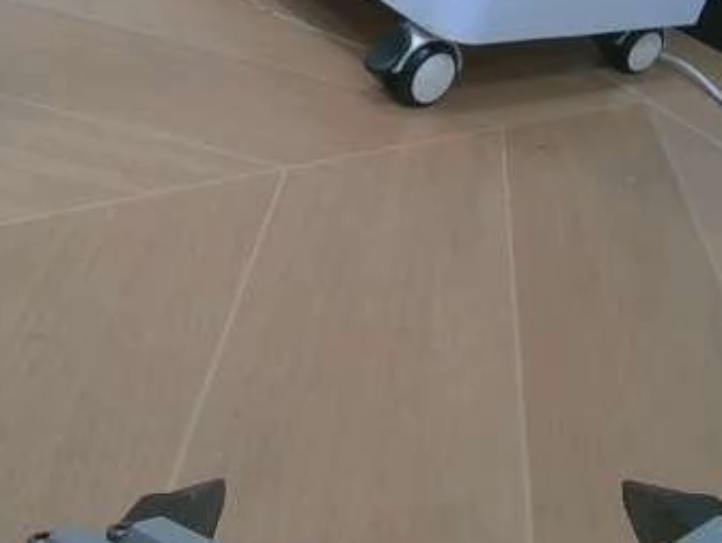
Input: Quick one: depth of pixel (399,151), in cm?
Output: Pixel (399,151) sits about 57 centimeters away.
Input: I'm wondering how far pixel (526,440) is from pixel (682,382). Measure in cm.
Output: I'd say 11 centimeters.
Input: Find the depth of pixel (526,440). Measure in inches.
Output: 15 inches, roughly.
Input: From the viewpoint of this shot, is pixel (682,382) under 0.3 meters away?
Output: No.
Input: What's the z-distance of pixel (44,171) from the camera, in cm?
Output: The depth is 46 centimeters.
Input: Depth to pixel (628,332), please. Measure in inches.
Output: 18 inches.
